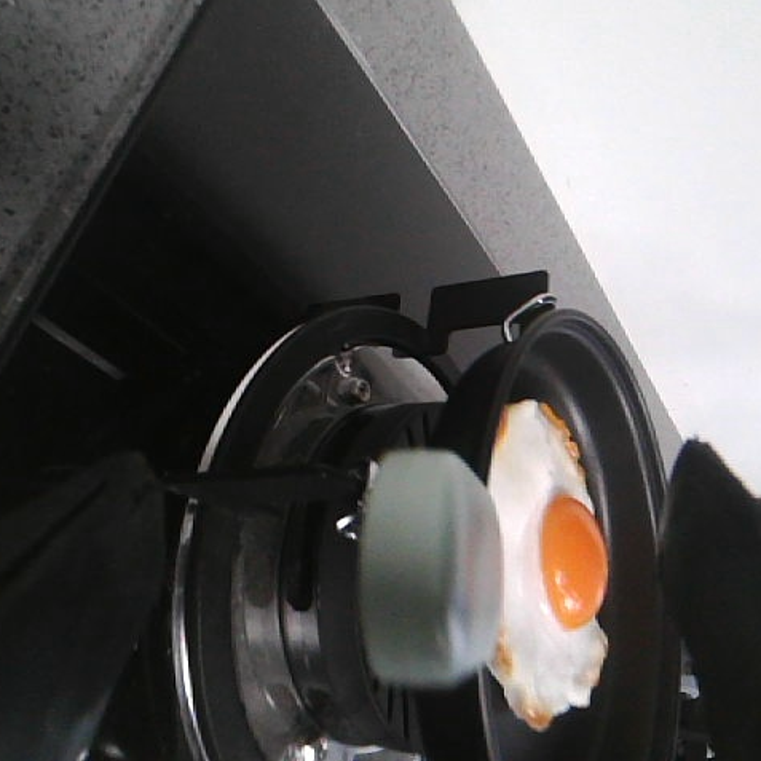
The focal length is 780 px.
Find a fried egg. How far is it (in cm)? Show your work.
Pixel: (551, 650)
Edge pixels: (546, 404), (549, 723)
Size in the image = √((549 − 546)² + (723 − 404)²) = 319 px
Physical size ≈ 9.5 cm
Distance from the camera = focal length × physical size ÷ size in the image = 780 × 9.5 ÷ 319 = 23.2 cm
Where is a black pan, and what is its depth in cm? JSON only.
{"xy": [565, 362], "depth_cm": 27.3}
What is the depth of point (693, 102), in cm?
40.6
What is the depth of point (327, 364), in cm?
25.7
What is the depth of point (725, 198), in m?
0.458
